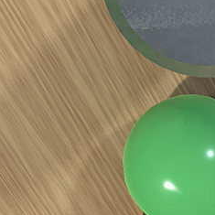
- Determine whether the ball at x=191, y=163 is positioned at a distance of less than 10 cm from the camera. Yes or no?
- no
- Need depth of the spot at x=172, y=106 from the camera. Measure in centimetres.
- Roughly 21.7 cm.
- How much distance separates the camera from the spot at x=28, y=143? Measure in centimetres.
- About 28.7 cm from the camera.
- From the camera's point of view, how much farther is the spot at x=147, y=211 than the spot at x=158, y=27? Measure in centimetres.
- by 10.5 cm
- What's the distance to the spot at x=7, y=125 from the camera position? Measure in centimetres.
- It's about 28.6 cm away.
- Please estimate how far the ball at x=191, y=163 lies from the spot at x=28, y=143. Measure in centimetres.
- It's about 12.0 cm.
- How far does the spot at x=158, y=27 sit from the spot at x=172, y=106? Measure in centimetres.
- Around 10.6 cm.
